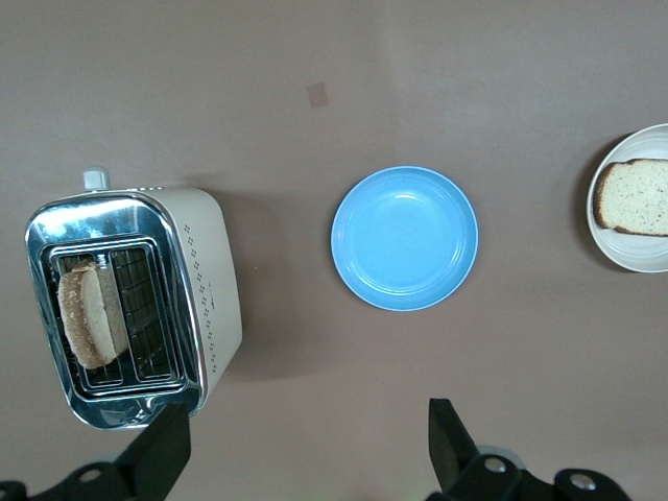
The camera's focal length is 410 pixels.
Depth of the surface at (181, 344) from the viewer in meters?
~0.412 metres
Range to the surface at (589, 404) in meters?
~0.618 metres
Say the depth of the surface at (579, 384). Use meters.
~0.612 metres
Depth reading at the surface at (87, 340) in meters?
~0.364 metres
Depth estimate for the surface at (67, 214), please. Use meters.
~0.383 metres
